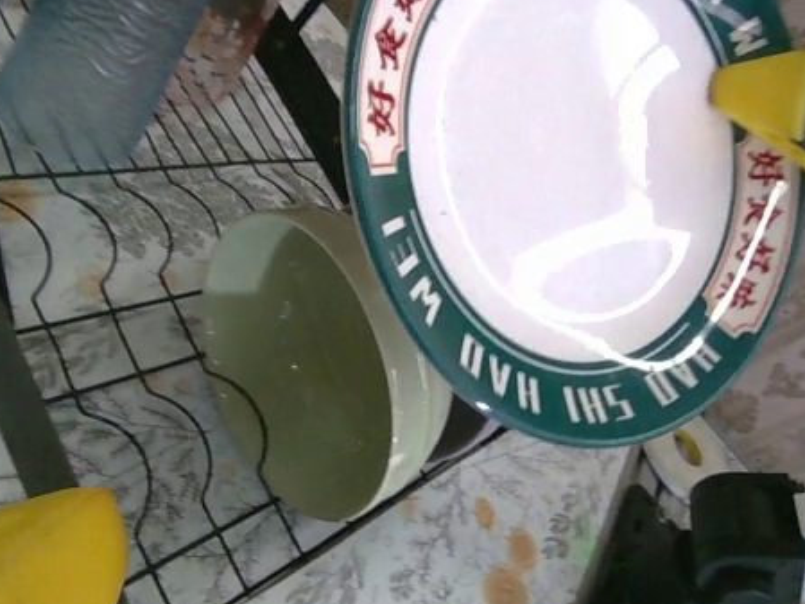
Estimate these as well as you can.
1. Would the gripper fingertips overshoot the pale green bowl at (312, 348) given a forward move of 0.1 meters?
no
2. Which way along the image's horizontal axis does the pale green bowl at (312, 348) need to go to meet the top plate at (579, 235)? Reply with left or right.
right
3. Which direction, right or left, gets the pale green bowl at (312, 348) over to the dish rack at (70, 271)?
left
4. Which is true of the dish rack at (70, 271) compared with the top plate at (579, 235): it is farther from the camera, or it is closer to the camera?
farther
